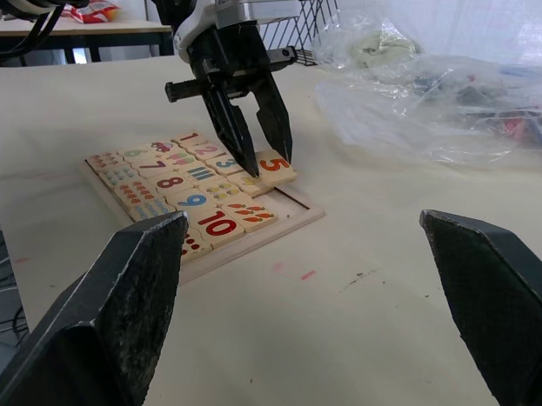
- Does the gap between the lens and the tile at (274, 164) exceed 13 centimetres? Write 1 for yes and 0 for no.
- 1
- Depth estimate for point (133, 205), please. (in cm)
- Roughly 25.3 centimetres.
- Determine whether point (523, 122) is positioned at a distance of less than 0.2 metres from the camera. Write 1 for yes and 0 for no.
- 0
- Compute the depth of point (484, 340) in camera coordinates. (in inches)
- It's roughly 2.9 inches from the lens.
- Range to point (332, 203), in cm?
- I'd estimate 27.7 centimetres.
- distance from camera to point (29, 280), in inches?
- Looks like 7.6 inches.
